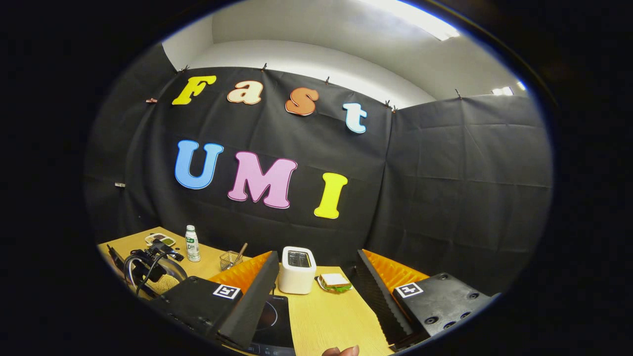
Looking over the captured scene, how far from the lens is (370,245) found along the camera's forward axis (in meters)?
1.011

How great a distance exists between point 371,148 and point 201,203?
1.265 meters

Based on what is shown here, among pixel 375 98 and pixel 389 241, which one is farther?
pixel 375 98

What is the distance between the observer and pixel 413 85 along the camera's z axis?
6.085ft

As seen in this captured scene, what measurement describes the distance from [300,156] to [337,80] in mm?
1014

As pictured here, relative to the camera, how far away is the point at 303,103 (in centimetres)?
102.9

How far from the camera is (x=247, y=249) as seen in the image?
848 millimetres

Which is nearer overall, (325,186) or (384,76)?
(325,186)

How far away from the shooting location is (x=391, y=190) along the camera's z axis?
105.2 centimetres

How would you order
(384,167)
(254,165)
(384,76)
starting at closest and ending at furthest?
(254,165) < (384,167) < (384,76)

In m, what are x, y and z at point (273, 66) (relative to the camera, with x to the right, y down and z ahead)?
(-0.405, -1.240, 1.069)

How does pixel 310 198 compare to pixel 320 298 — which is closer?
pixel 320 298

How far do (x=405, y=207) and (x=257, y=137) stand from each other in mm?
1079

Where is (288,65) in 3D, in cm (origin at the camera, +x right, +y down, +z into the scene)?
(-27.4, -128.4, 112.5)

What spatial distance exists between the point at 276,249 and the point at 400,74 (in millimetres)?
3246

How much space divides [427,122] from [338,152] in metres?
0.769

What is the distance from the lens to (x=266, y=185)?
91.7 cm

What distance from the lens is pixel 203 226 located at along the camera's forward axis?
789 mm

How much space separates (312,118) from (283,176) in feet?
1.664

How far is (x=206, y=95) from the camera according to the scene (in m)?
0.770

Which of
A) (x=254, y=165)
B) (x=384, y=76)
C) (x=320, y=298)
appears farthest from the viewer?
(x=384, y=76)

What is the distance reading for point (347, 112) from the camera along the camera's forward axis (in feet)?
3.623

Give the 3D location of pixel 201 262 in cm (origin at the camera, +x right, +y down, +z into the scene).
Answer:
(-54.9, 43.0, 50.9)
